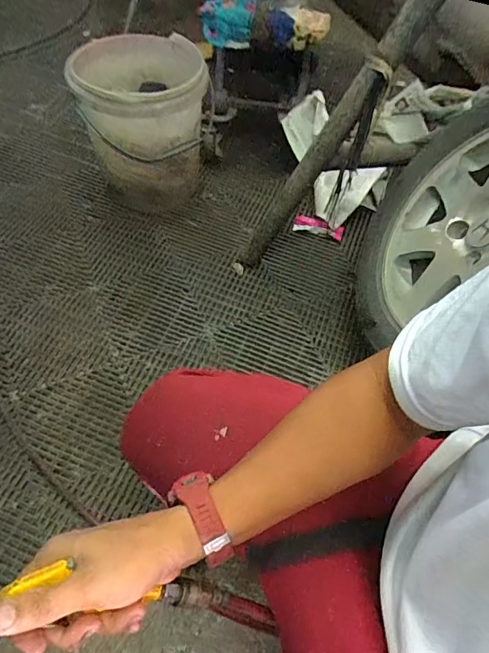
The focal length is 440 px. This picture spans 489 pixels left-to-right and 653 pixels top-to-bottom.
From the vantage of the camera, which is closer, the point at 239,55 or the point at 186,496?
the point at 186,496

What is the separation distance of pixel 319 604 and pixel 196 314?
0.661 m

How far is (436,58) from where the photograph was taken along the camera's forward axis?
1483 millimetres

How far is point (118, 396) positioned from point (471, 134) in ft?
2.736

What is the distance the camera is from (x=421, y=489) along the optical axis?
0.438 meters

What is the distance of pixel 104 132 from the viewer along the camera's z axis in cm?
92.9

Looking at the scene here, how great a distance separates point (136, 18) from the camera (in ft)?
5.168

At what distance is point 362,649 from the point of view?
15.78 inches

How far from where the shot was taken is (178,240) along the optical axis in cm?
108.1

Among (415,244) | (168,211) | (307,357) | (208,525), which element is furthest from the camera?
(168,211)

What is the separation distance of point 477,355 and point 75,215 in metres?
1.043

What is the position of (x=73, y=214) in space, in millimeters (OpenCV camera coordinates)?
(-431, -283, 1101)

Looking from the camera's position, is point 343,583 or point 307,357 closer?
point 343,583

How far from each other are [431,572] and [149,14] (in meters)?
1.789

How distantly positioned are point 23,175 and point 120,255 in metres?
0.417

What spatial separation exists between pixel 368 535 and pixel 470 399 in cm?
21.7

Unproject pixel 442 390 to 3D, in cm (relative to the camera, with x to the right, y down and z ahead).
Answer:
(14.4, 4.7, 31.7)

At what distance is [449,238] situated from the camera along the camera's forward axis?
0.762 metres

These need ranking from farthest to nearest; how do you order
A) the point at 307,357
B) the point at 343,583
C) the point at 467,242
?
the point at 307,357 > the point at 467,242 > the point at 343,583

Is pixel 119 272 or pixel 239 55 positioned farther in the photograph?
pixel 239 55

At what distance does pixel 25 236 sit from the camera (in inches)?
41.84

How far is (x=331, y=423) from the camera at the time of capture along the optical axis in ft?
1.241

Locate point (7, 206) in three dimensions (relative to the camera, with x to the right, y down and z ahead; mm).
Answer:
(-605, -307, 1114)
